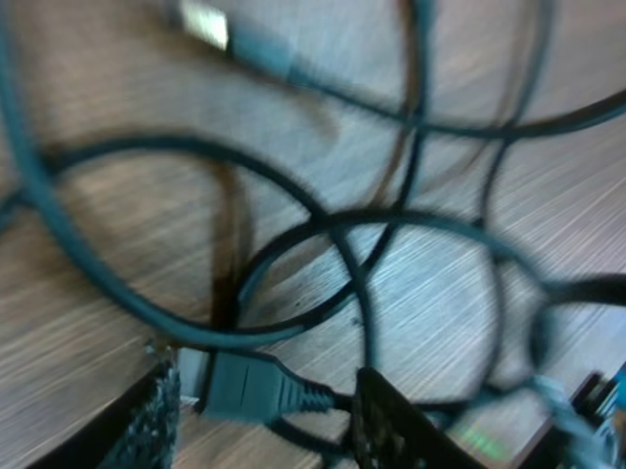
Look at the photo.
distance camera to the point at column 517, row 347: 29.9 centimetres.
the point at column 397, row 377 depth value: 21.0 centimetres.
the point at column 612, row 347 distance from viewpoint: 47.4 centimetres.
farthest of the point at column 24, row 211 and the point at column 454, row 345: The point at column 454, row 345.
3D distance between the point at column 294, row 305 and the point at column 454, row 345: 12.7 centimetres.
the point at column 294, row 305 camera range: 15.1 centimetres.
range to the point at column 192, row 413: 13.4 centimetres.
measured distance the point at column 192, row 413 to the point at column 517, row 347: 24.2 centimetres.
